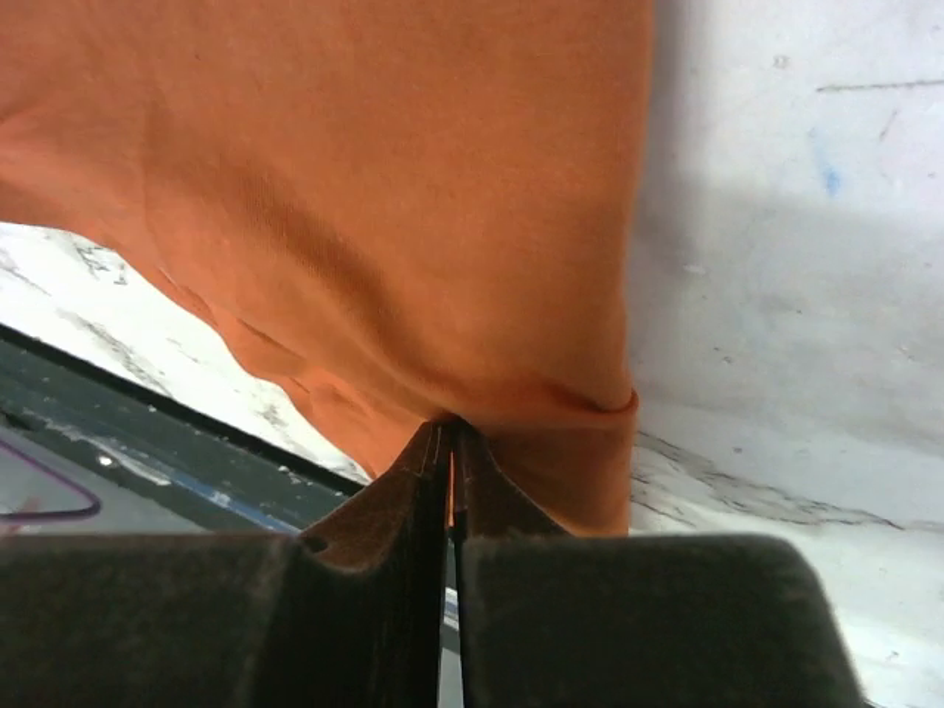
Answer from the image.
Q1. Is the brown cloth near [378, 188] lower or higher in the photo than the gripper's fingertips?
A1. higher

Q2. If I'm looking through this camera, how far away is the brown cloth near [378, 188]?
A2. 4.0 in

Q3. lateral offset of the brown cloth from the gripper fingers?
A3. left 0.4 in

